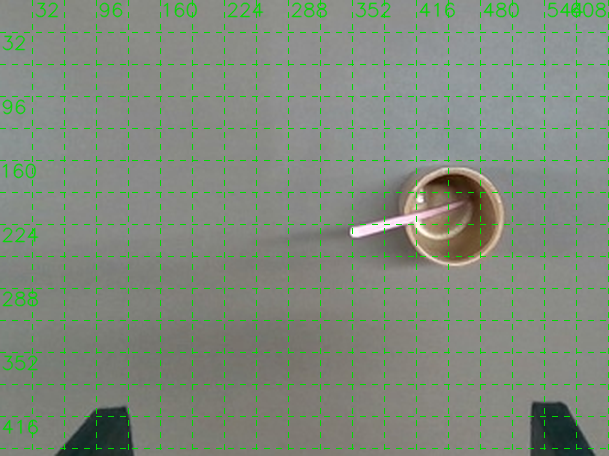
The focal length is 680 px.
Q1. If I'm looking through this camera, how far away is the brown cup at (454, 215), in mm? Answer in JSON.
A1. {"estimate_mm": 651}

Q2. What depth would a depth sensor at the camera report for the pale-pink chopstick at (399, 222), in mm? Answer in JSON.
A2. {"estimate_mm": 627}

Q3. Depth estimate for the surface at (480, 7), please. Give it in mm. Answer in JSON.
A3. {"estimate_mm": 633}

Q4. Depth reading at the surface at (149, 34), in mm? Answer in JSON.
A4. {"estimate_mm": 677}

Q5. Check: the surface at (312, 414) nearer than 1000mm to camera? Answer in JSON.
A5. {"estimate": true}

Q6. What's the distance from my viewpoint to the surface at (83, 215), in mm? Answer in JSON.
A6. {"estimate_mm": 708}

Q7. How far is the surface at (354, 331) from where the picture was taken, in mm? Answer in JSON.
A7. {"estimate_mm": 688}

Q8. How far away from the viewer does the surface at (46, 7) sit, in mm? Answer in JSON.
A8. {"estimate_mm": 687}

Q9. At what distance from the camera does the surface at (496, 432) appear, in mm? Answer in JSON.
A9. {"estimate_mm": 682}

